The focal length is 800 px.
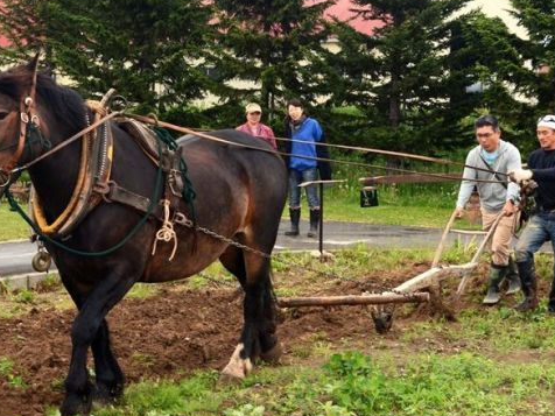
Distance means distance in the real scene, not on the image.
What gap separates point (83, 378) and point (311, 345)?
8.30 feet

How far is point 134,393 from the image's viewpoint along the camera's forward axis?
17.1 feet

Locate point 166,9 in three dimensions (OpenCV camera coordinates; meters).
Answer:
(-3.20, -5.70, 23.07)

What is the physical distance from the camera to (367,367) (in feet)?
17.8

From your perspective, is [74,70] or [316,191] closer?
[316,191]

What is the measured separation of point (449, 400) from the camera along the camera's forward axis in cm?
495

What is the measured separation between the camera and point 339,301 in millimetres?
6659

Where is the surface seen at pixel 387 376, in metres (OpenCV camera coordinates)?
(0.75, 1.15, 5.50)

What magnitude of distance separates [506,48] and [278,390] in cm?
1522

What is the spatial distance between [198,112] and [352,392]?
18.9 metres

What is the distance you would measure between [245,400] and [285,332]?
7.03ft

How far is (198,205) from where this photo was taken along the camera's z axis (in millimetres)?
5556

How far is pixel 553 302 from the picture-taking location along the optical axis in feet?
26.0

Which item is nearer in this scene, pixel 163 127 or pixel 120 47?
pixel 163 127

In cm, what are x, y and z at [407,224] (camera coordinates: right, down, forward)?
(250, 32, 1562)

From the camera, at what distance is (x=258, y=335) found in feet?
20.1

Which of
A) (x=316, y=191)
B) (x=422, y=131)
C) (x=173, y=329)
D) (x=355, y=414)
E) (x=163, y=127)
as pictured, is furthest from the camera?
(x=422, y=131)

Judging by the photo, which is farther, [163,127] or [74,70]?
[74,70]

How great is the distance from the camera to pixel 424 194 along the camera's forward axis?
20560 millimetres

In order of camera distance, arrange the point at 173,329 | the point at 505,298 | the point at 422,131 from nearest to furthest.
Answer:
the point at 173,329 → the point at 505,298 → the point at 422,131

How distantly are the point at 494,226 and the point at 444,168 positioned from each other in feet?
47.4

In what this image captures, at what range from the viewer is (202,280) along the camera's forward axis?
9.30 metres

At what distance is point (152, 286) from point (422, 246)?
455 cm
